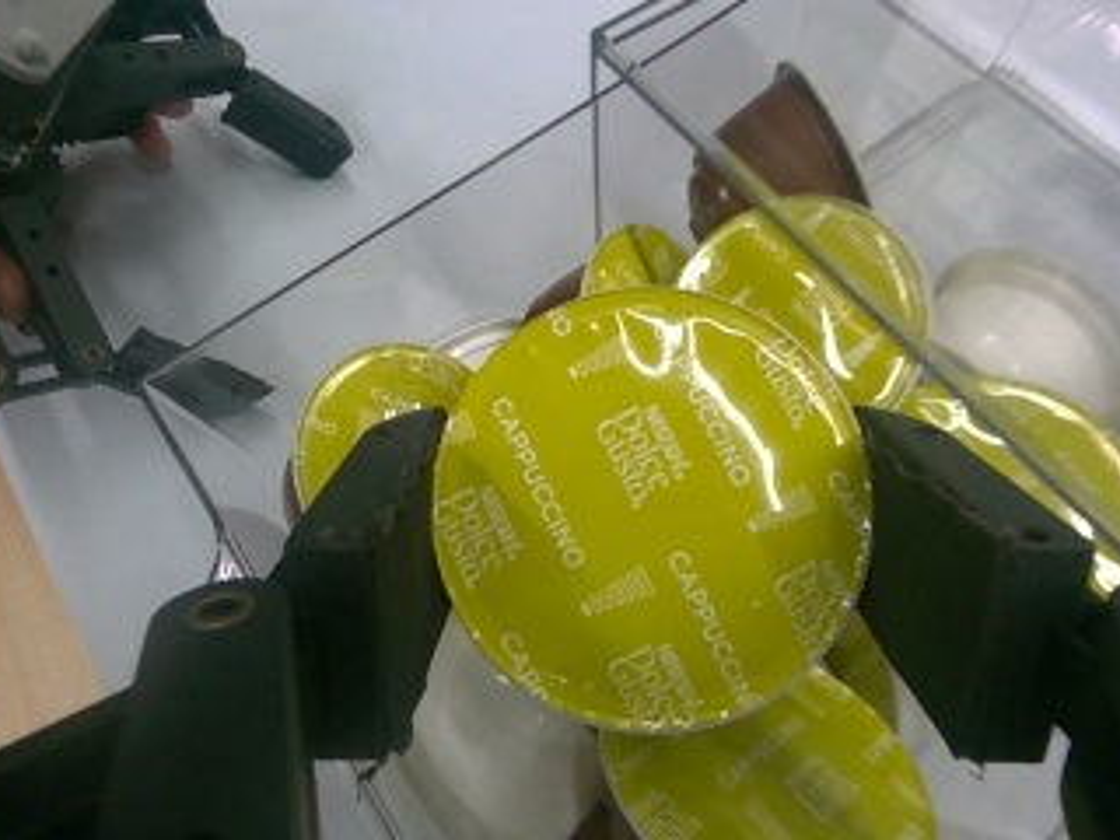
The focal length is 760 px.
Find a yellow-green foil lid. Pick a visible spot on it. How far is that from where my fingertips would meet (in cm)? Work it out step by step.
Where the fingertips would meet: pixel (639, 463), depth ~ 11.2 cm
Yellow-green foil lid: pixel (649, 505), depth ~ 8.7 cm
Forward = object depth - fingertip depth = 8.7 - 11.2 = -2.5 cm
Right of the fingertips ~ -0.1 cm
Down from the fingertips ~ 0.3 cm
Distance = sqrt(forward**2 + right**2 + down**2) = sqrt((-2.5)**2 + (-0.1)**2 + 0.3**2) = 2.5 cm
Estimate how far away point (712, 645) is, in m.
0.09
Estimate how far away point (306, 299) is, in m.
0.26
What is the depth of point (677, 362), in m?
0.09
